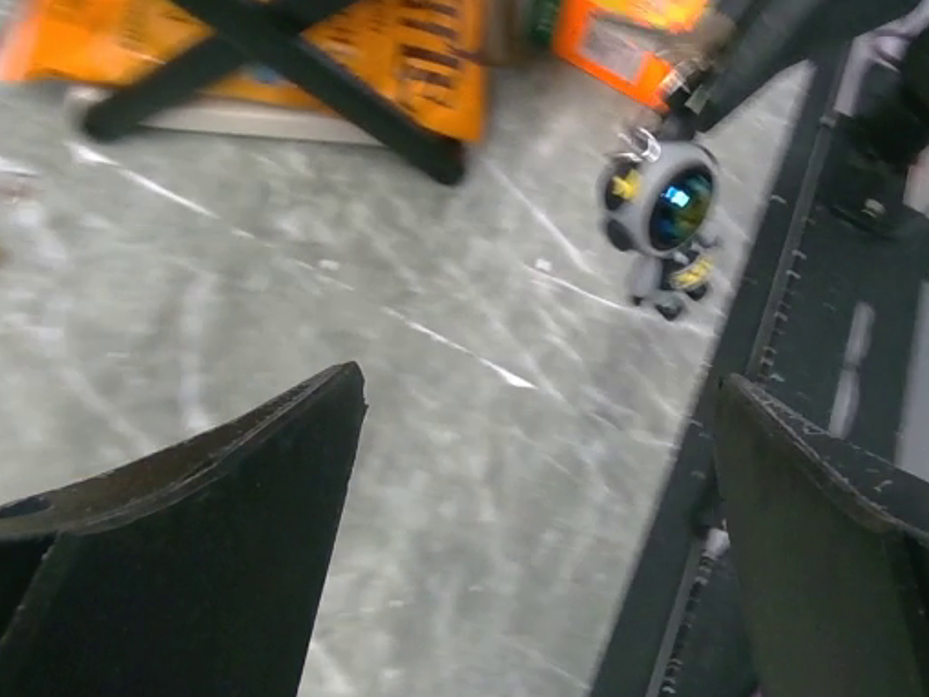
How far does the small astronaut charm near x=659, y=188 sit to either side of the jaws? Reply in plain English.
Around 2.5 centimeters to the right.
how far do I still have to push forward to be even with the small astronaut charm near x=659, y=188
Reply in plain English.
3.2 centimeters ahead.
